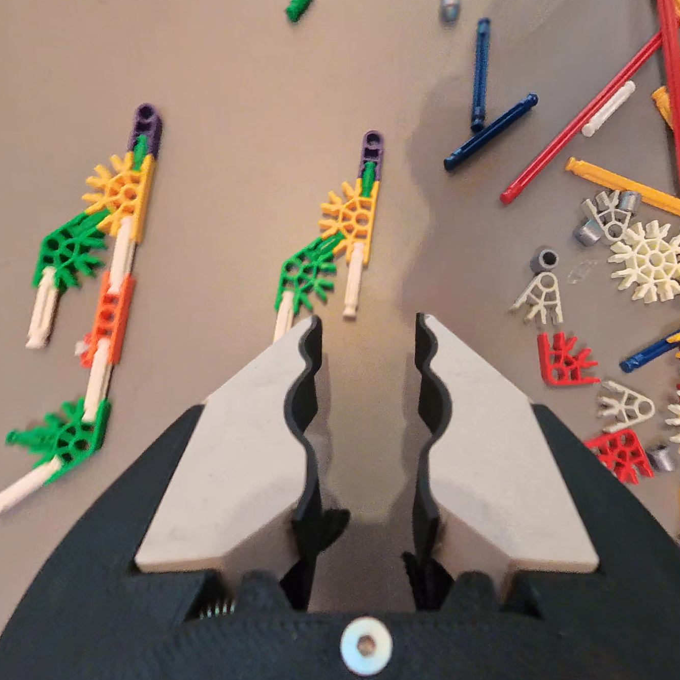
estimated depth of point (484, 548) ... 2.4 in
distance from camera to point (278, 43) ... 8.0 in
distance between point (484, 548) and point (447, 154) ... 7.1 in
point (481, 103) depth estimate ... 7.5 in
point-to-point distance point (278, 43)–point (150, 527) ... 8.5 in
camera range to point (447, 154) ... 7.7 in
